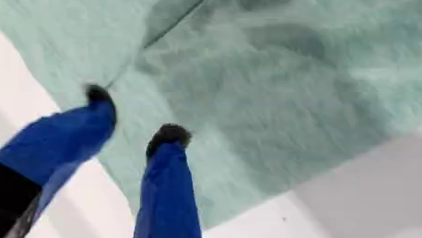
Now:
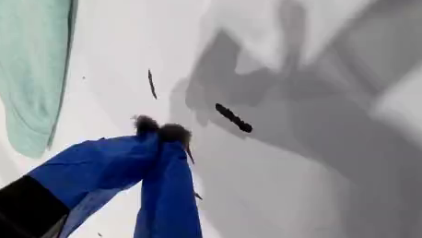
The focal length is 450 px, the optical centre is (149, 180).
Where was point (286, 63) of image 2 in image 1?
out of view
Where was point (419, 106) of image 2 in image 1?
out of view
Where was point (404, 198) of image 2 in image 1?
out of view
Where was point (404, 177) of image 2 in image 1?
out of view
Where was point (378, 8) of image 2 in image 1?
out of view
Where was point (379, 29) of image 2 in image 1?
out of view
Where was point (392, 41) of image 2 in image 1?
out of view
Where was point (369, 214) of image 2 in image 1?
out of view
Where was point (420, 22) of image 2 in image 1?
out of view
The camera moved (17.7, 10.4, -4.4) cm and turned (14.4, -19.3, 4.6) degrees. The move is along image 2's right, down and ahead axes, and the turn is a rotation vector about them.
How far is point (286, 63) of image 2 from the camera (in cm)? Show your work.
Match in image 1: out of view, so can't triangulate
Estimated depth: about 15.4 cm
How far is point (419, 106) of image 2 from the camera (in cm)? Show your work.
Match in image 1: out of view, so can't triangulate
Estimated depth: about 12.8 cm
